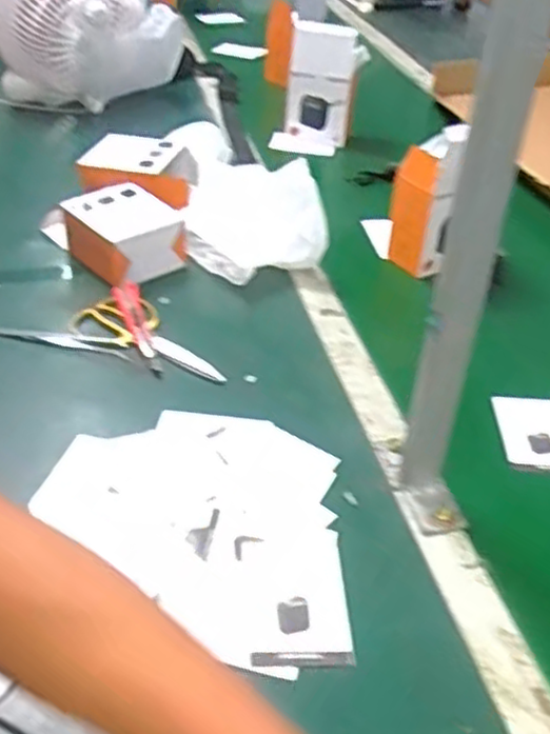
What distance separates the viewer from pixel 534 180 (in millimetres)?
1045

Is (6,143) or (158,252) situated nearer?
(158,252)

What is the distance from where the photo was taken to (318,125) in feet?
3.805

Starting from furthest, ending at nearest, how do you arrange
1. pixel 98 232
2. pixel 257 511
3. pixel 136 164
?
pixel 136 164
pixel 98 232
pixel 257 511

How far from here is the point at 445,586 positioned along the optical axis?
1.832 ft

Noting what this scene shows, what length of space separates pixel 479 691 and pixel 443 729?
0.040 meters

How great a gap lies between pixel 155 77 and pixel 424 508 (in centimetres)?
91.5

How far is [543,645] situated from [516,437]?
0.202m

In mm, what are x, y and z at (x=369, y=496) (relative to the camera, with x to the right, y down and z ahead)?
(77, 106, 622)

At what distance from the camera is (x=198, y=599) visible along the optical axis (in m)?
0.534

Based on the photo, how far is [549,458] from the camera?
26.77 inches

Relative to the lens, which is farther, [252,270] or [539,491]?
[252,270]

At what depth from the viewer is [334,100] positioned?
114.1 centimetres

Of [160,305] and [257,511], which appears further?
[160,305]

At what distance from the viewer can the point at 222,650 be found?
51.2 centimetres

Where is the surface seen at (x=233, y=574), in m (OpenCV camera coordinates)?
(-0.030, 0.150, 0.549)

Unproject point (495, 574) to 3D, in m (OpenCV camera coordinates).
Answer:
(0.168, 0.158, 0.580)

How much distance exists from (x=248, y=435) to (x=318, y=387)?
0.335ft

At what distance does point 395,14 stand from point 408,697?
1.781 meters

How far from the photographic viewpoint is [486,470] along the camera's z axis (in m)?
0.655

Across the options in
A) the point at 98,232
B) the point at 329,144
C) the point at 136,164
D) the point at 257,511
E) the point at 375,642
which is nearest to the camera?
the point at 375,642

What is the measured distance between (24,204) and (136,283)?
448 millimetres

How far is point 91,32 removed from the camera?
108.9cm
